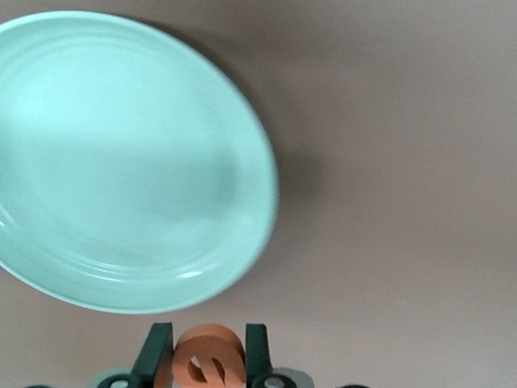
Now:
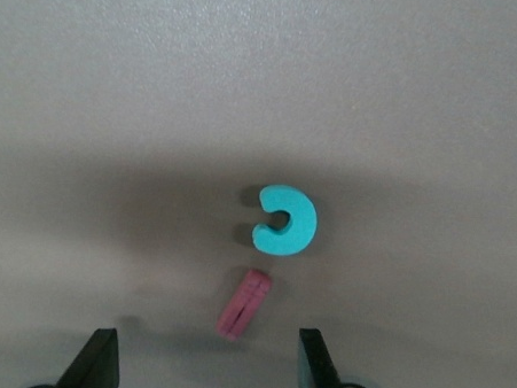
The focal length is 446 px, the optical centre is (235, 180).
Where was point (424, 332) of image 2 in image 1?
out of view
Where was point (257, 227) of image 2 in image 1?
out of view
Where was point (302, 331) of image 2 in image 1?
on the gripper
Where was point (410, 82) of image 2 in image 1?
out of view
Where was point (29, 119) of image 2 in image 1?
[500, 239]
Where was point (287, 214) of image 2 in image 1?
out of view
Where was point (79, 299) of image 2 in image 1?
[497, 312]
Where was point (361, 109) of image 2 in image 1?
out of view
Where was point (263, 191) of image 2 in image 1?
out of view
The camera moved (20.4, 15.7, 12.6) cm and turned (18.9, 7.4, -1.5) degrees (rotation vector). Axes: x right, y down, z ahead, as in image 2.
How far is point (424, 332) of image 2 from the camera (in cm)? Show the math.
Same point in image 1: out of view, so can't triangulate
Depth ≈ 17.5 cm
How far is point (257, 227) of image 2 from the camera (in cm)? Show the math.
Same point in image 1: out of view, so can't triangulate
Depth ≈ 15.9 cm
